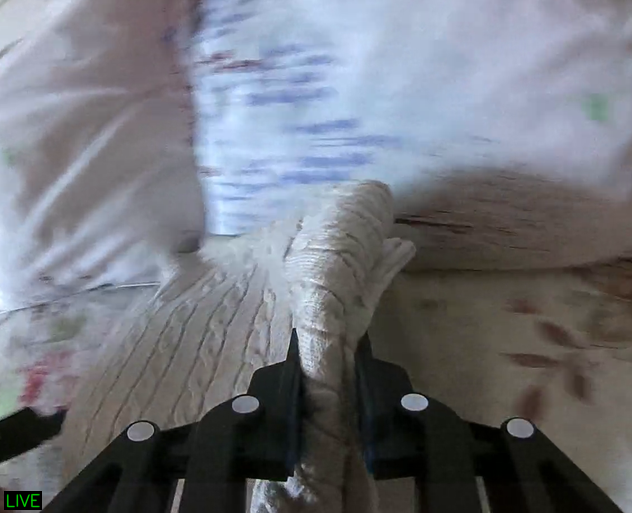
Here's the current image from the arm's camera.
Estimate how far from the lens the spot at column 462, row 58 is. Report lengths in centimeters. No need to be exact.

Roughly 17cm.

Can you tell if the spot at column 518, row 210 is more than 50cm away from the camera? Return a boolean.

False

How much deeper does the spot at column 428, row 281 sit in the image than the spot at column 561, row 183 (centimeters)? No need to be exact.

Roughly 7cm.

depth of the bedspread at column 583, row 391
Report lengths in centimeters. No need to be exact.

Roughly 15cm.

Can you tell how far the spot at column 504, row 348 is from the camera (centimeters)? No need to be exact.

Roughly 20cm.

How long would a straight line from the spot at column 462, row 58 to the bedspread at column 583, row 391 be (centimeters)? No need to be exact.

Roughly 22cm.

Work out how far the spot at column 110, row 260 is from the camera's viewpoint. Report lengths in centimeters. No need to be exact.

Roughly 31cm.

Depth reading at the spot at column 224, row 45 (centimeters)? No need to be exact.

Roughly 22cm.

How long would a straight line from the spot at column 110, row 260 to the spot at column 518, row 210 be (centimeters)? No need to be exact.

Roughly 36cm.

